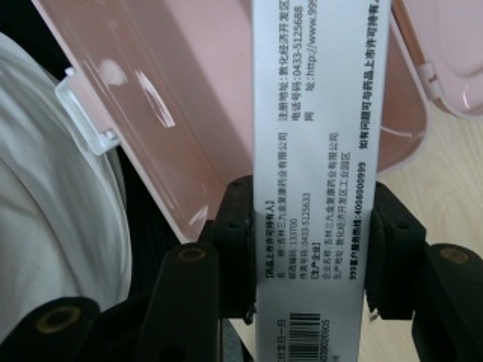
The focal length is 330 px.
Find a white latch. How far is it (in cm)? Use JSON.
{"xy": [97, 144], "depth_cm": 20.1}
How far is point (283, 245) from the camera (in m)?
0.087
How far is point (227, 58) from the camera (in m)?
0.288
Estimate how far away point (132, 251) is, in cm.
38.6
